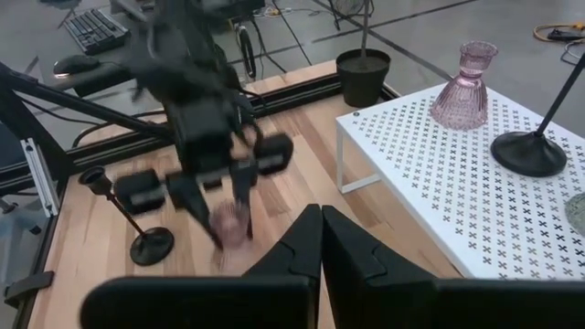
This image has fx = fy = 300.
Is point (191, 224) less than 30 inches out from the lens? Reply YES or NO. YES.
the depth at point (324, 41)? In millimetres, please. 3091 millimetres.
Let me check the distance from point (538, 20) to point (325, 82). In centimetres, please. 365.2 centimetres.
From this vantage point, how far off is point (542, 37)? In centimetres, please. 282.9 centimetres.
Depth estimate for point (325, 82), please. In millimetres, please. 780 millimetres.
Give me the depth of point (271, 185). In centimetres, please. 56.0 centimetres.
